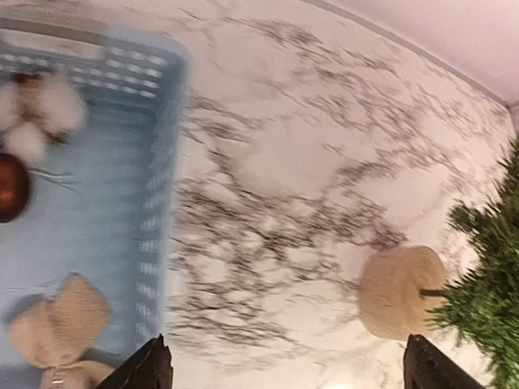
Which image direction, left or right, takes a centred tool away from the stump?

Left

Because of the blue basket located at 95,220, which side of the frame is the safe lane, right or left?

Right

